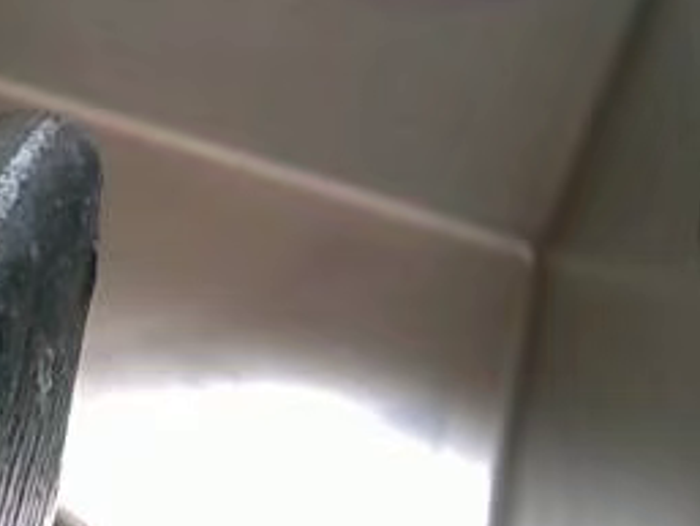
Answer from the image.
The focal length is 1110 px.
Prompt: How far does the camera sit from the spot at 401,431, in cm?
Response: Approximately 45.4cm.

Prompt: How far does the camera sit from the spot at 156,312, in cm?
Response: Approximately 47.4cm.

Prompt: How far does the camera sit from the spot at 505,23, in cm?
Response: Approximately 45.3cm.

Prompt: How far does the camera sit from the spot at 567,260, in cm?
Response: Approximately 44.1cm.

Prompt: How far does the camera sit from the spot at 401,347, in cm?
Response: Approximately 48.5cm.

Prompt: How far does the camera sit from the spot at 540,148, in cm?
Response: Approximately 49.0cm.

